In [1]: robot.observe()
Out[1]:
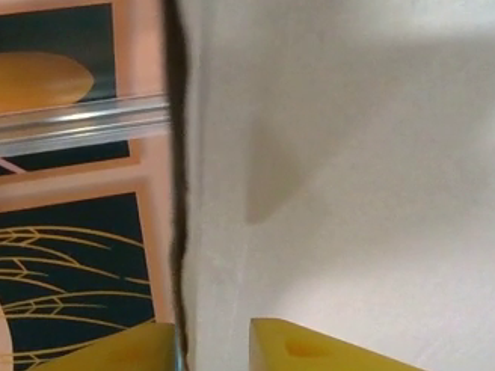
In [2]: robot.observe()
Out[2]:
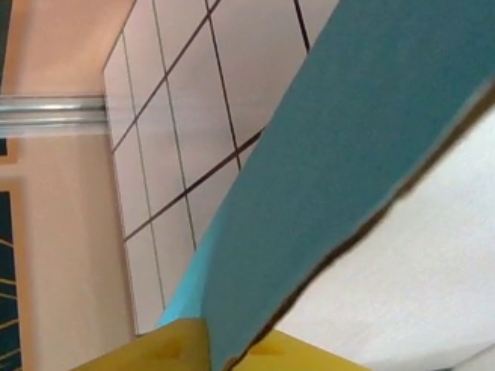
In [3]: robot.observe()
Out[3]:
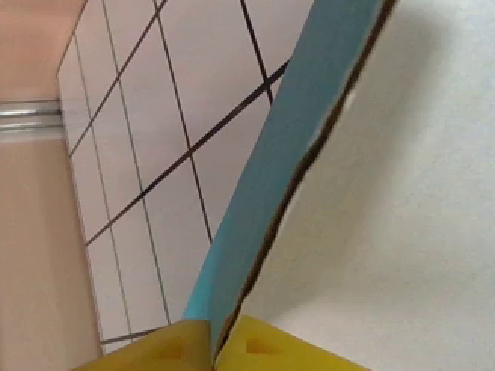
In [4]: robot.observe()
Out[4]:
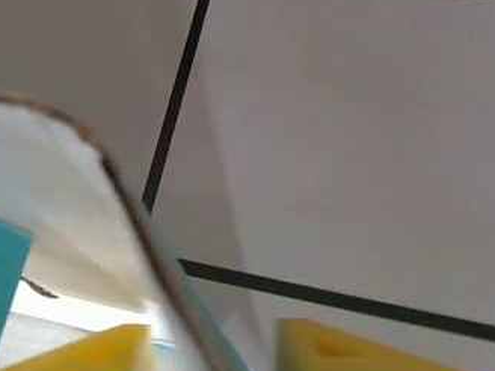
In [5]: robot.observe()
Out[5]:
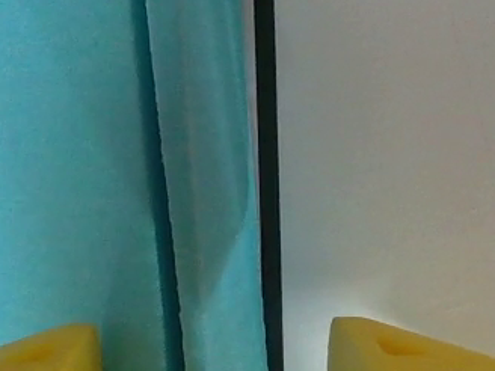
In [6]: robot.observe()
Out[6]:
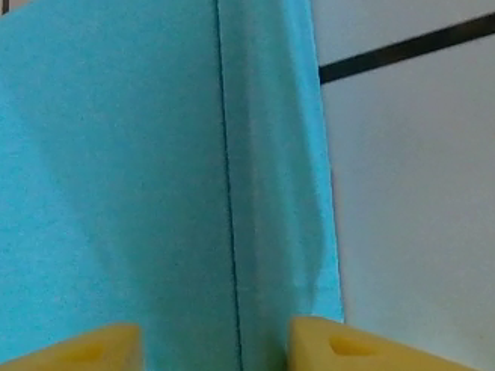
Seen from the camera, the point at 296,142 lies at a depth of 10.9 cm.
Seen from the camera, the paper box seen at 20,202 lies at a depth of 12.6 cm.
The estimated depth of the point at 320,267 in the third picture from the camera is 15.7 cm.
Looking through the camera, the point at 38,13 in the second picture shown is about 53.5 cm away.
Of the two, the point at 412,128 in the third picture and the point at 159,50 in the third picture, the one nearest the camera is the point at 412,128 in the third picture.
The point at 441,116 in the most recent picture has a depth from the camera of 10.8 cm.
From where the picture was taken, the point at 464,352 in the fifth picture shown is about 8.0 cm away.
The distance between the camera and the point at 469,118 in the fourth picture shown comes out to 17.1 cm.
